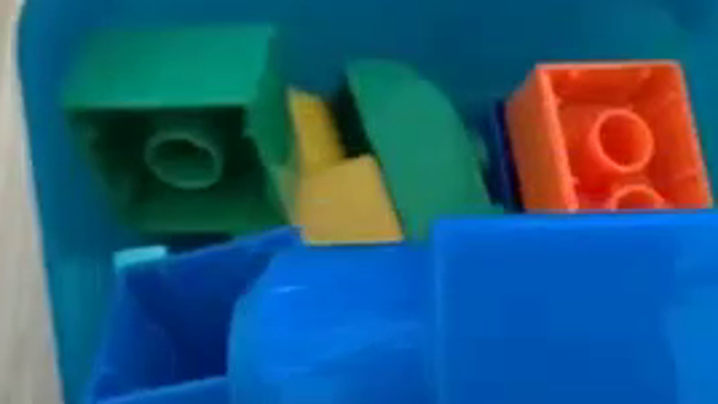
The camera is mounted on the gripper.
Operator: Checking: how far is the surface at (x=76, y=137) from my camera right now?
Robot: The surface at (x=76, y=137) appears at a camera distance of 13.9cm.
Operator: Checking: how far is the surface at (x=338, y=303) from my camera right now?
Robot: The surface at (x=338, y=303) appears at a camera distance of 8.6cm.
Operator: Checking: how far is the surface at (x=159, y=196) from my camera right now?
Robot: The surface at (x=159, y=196) appears at a camera distance of 14.6cm.
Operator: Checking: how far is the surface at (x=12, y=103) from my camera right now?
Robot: The surface at (x=12, y=103) appears at a camera distance of 19.8cm.
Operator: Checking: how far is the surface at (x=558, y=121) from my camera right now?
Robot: The surface at (x=558, y=121) appears at a camera distance of 15.5cm.
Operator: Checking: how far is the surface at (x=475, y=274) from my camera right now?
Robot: The surface at (x=475, y=274) appears at a camera distance of 7.6cm.
